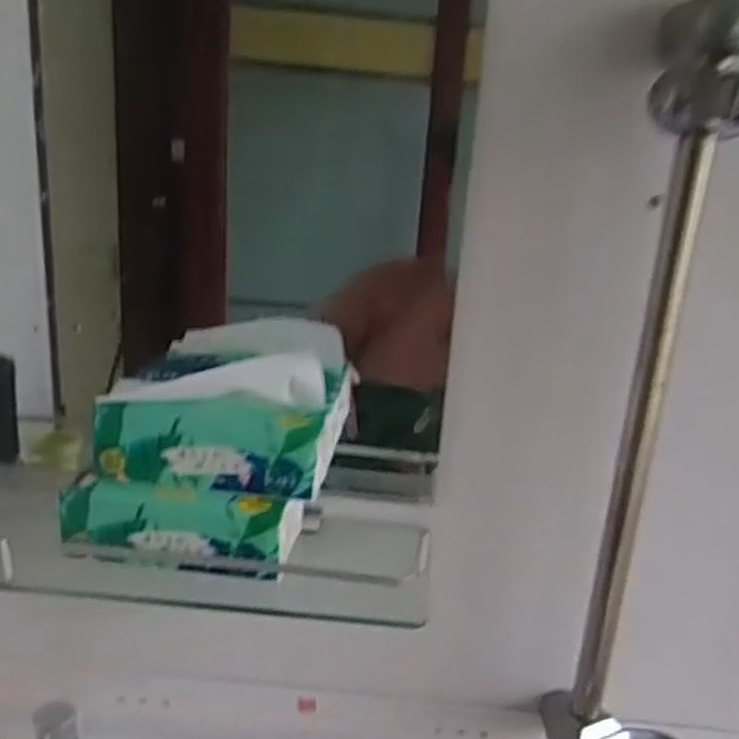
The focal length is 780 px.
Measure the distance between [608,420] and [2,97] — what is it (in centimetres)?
87.5

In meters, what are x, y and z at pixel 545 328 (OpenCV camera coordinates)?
(0.133, -0.031, 0.583)

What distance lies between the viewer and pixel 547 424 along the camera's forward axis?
58.9 cm

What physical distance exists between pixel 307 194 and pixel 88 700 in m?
1.308

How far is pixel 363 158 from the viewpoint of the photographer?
1746 millimetres

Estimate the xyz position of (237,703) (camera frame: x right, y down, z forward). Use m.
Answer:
(-0.124, 0.315, 0.724)

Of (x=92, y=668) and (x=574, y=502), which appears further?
(x=92, y=668)

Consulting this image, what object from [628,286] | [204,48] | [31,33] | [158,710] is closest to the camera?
[628,286]

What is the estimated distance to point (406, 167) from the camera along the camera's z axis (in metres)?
1.712

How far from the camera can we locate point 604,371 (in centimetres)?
54.9

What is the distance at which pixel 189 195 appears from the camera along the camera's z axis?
174.8 centimetres

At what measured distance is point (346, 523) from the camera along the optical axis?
2.149ft

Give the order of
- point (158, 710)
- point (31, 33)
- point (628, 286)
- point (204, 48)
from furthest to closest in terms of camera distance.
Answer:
1. point (204, 48)
2. point (31, 33)
3. point (158, 710)
4. point (628, 286)

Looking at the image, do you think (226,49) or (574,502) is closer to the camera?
(574,502)

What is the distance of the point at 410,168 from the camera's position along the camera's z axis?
1.711 metres

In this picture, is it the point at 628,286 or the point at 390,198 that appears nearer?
the point at 628,286

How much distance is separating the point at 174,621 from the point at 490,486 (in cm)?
34.0

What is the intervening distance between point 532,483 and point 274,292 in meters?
1.403

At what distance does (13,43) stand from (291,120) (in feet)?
2.583

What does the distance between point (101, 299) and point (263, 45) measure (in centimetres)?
72.0

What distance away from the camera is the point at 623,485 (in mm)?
551

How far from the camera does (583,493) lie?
0.572 m

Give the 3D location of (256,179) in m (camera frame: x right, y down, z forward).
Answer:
(-0.258, -0.435, 1.825)
